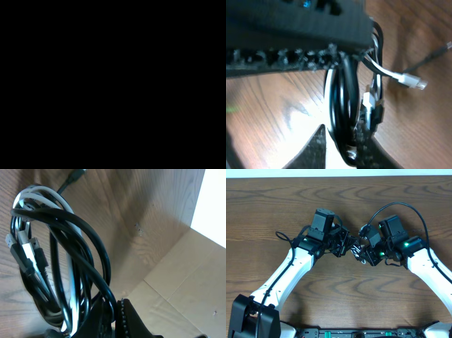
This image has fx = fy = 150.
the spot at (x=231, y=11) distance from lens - 3.0 cm
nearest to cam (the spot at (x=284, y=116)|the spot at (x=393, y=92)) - The spot at (x=393, y=92)
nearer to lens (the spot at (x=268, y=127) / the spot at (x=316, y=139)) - The spot at (x=316, y=139)
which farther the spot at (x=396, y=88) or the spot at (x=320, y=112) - The spot at (x=320, y=112)
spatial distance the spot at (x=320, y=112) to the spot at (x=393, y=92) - 11.8 cm
